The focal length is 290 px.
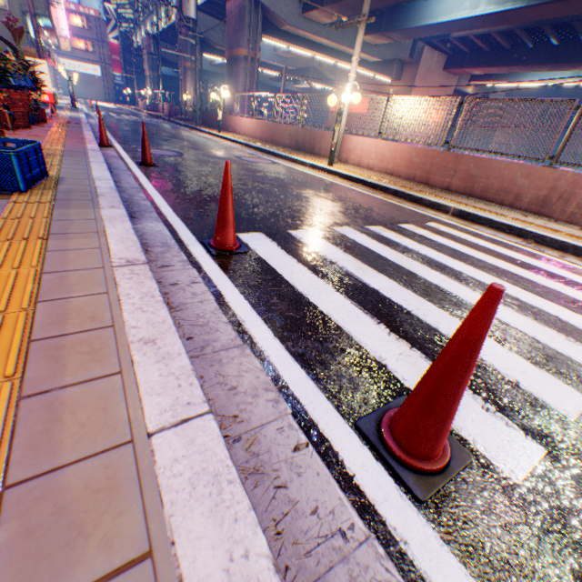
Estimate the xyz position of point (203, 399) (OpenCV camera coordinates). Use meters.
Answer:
(-0.35, 0.44, 1.17)

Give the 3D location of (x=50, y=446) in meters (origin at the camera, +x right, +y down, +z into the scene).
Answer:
(-0.77, 0.50, 0.94)

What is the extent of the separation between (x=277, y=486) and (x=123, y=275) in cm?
156

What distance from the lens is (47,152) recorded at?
504 centimetres

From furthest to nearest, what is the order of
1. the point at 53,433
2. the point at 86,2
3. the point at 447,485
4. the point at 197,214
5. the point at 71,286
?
1. the point at 86,2
2. the point at 197,214
3. the point at 71,286
4. the point at 447,485
5. the point at 53,433

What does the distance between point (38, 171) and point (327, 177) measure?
7188 mm

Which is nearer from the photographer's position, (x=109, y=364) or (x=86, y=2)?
(x=109, y=364)

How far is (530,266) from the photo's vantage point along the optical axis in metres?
4.05

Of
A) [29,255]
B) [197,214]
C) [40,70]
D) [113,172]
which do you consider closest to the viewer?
[29,255]

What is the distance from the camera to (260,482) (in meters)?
1.11

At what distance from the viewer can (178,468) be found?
0.93m

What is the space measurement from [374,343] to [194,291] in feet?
4.54

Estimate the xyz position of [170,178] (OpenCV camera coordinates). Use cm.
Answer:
(-234, -218, 566)

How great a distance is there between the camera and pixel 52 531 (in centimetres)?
76

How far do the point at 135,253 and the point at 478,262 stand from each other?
4.06 metres

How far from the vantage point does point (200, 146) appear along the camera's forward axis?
1155 cm

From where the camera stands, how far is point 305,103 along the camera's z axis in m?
13.0

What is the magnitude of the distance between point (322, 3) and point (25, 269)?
25.2 meters

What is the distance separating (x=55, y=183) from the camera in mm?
3504

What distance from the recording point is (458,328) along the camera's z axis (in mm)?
1070

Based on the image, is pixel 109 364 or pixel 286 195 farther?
pixel 286 195

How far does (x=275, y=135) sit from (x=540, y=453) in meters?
16.6
